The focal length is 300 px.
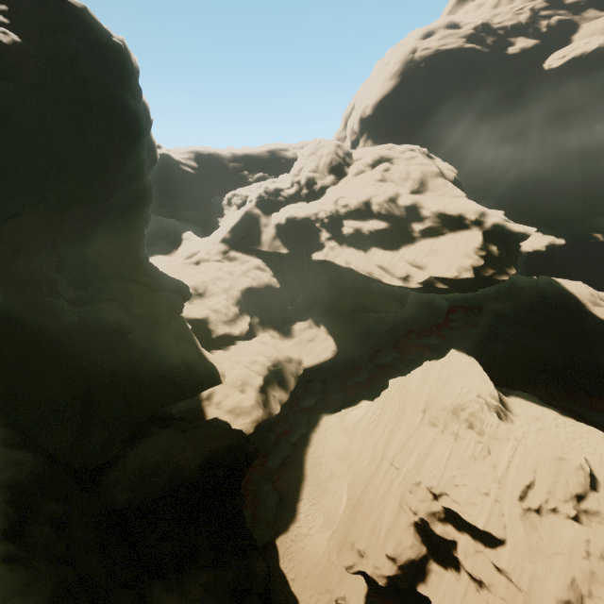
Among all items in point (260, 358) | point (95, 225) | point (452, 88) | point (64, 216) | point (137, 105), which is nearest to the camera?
point (64, 216)

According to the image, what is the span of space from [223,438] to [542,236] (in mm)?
60468

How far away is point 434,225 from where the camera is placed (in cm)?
3161

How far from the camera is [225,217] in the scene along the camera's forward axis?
2181 inches

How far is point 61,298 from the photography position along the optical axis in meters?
15.8

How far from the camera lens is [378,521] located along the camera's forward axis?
16.7 metres

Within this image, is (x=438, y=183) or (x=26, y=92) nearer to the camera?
(x=26, y=92)

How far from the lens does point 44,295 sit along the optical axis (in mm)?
15102

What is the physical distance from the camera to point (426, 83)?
222 feet

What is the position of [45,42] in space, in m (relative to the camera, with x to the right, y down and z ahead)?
(-13.71, -13.86, 16.16)

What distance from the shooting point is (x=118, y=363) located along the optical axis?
1557 cm

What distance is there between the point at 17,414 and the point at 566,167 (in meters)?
77.8

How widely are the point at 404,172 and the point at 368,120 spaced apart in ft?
174

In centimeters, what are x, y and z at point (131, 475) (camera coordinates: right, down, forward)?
(-764, 777, 1355)

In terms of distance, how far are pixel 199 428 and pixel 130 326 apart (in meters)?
7.10

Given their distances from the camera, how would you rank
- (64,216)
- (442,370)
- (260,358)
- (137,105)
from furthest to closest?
(260,358)
(442,370)
(137,105)
(64,216)

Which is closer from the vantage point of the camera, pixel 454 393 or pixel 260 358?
pixel 454 393

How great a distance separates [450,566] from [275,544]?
432 inches

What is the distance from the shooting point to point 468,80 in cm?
6344

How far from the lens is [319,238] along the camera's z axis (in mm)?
39469

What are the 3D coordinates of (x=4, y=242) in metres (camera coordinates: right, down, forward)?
(-13.87, -2.79, 14.07)

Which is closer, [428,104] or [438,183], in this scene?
[438,183]

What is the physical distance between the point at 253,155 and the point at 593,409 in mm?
74936
